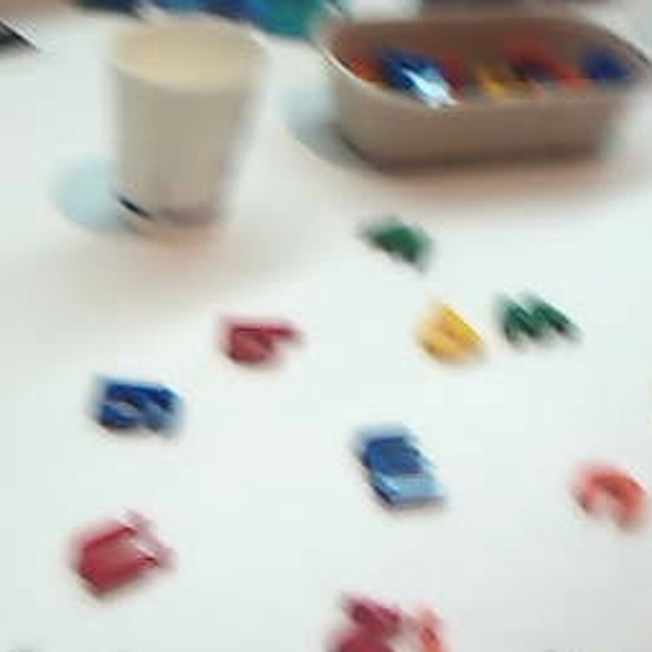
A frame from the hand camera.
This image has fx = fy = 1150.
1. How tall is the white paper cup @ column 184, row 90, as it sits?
It's 3 in tall.
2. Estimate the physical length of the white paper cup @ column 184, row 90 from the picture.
Looks like 4 in.
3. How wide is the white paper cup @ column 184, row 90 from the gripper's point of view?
I'd put it at 2 in.
